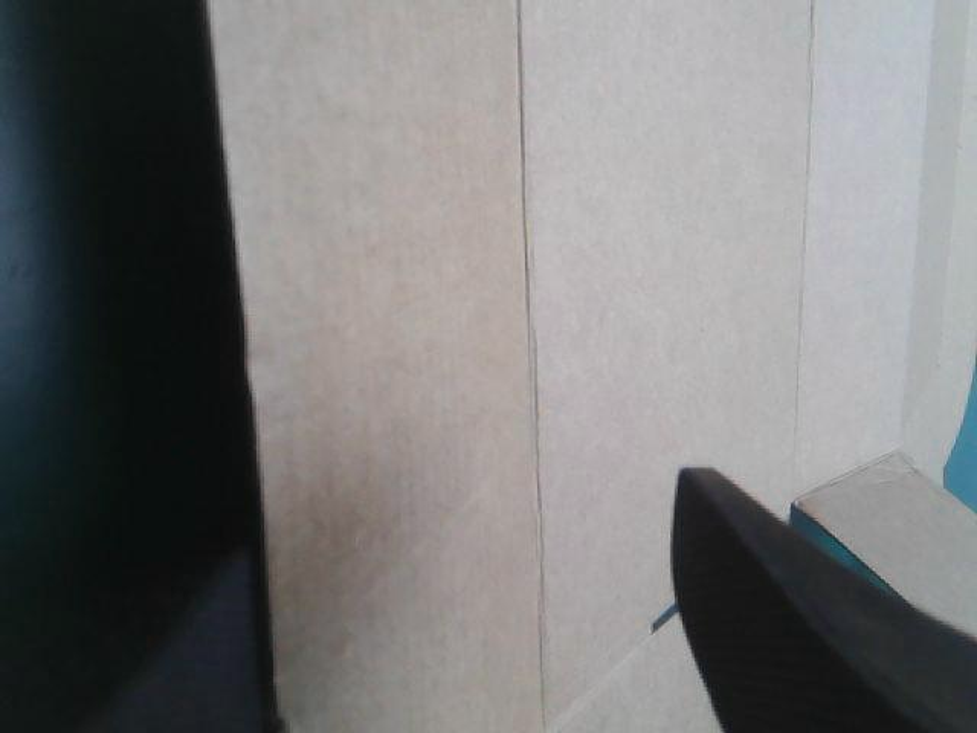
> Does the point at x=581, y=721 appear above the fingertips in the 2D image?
no
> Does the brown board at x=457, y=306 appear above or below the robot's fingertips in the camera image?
above
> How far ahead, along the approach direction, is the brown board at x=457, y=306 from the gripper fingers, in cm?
about 5.1cm
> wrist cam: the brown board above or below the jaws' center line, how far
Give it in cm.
up by 2.0cm
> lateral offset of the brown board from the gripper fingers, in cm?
left by 0.7cm
